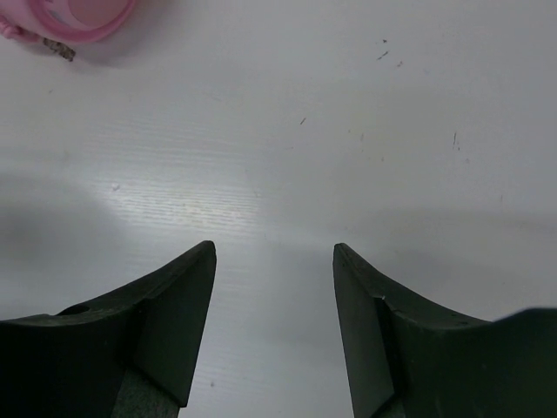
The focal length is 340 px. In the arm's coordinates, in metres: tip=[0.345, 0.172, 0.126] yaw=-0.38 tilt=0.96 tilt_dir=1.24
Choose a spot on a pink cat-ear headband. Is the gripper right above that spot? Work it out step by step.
Pink cat-ear headband: at (50, 22)
Going straight down, the gripper lands at: (288, 245)
Gap right in the image ≈ -0.150 m
Gap up in the image ≈ 0.143 m
Image right, in the arm's axes = (cos(yaw), sin(yaw)) = (cos(-0.38), sin(-0.38)) = (0.929, -0.371)
Image up, in the arm's axes = (-sin(yaw), cos(yaw)) = (0.371, 0.929)
Move = gap right · image right + gap up · image up = -0.150 · (0.929, -0.371) + 0.143 · (0.371, 0.929) = (-0.086, 0.188) m
New position = tip + move = (0.345, 0.172) + (-0.086, 0.188) = (0.259, 0.360) m
Distance to move = √((-0.086)² + 0.188²) = 0.207 m
Lined up (within 0.02 m)? 0.207 ≥ 0.02, so no
